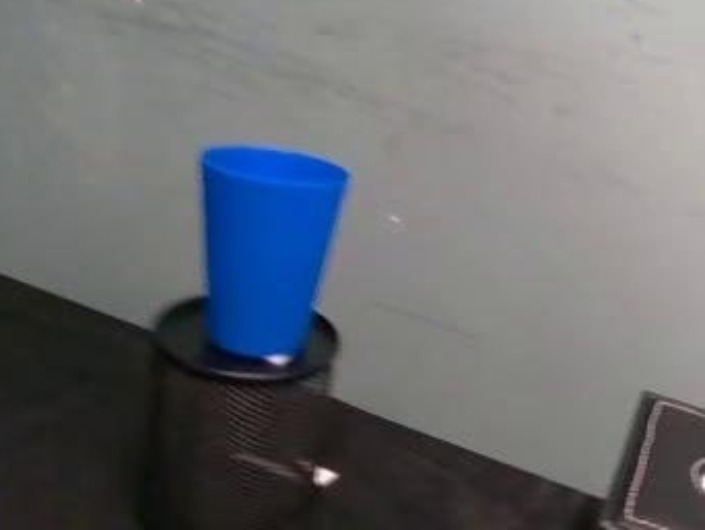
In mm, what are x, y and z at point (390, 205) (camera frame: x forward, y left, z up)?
(778, -38, 56)

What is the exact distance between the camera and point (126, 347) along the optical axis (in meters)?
0.556

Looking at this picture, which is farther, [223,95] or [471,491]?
[223,95]

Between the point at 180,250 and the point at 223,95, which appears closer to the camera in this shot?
the point at 223,95

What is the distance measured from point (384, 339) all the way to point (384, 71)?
261 mm

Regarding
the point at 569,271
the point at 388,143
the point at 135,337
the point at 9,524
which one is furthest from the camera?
the point at 388,143

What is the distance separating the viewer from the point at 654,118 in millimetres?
638

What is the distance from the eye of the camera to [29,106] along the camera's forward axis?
3.179 ft

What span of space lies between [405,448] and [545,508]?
9.0 cm

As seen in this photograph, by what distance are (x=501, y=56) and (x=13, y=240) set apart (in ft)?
2.135

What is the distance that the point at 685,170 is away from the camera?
636 mm

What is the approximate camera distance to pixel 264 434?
0.357m

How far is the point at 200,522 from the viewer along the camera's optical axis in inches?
14.61

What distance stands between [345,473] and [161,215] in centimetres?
53.5

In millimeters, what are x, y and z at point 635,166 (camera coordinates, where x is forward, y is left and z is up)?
(654, -236, 83)

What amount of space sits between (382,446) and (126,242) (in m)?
0.559

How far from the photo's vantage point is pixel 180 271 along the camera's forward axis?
92.6 cm

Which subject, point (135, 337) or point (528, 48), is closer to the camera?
point (135, 337)

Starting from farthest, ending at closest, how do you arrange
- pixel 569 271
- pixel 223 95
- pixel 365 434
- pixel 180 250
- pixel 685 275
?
pixel 180 250 → pixel 223 95 → pixel 569 271 → pixel 685 275 → pixel 365 434

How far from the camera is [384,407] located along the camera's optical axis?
84.2 cm

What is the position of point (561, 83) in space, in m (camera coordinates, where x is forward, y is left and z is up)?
(0.669, -0.175, 0.152)

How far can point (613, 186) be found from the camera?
2.193 feet

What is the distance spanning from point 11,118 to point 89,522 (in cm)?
71.0
